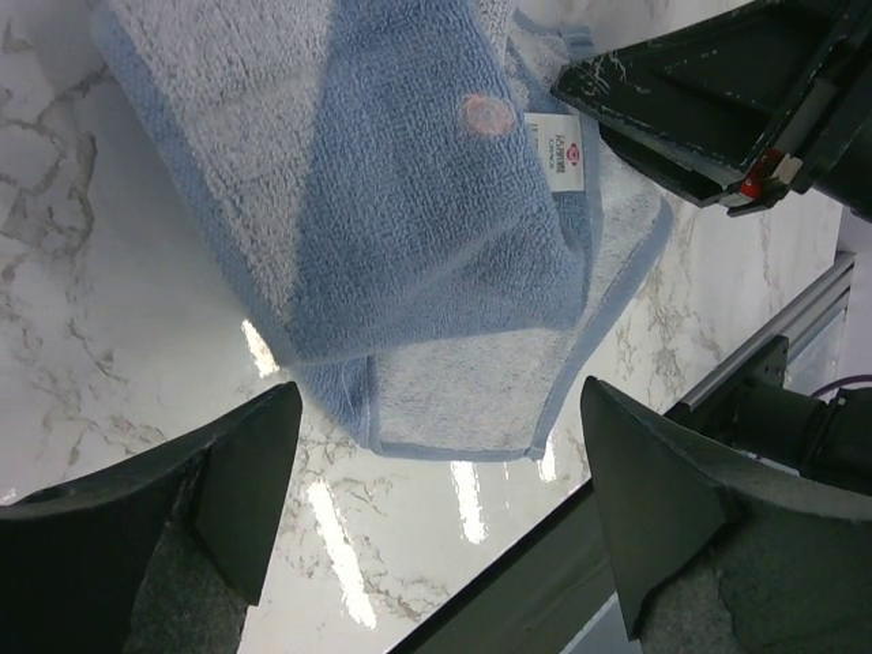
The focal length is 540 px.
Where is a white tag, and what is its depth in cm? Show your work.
Location: (555, 132)
Opposite edges: (552, 115), (559, 191)
Apparent size = sqrt((559 - 552)^2 + (191 - 115)^2) = 76 px
True size: about 3.1 cm
Depth = focal length * true size / apparent size = 540 * 3.1 / 76 = 22.0 cm
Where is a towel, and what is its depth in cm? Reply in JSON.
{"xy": [346, 149], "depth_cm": 14.2}
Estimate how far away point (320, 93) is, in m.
0.138
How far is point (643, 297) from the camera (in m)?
0.345
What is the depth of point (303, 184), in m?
0.141
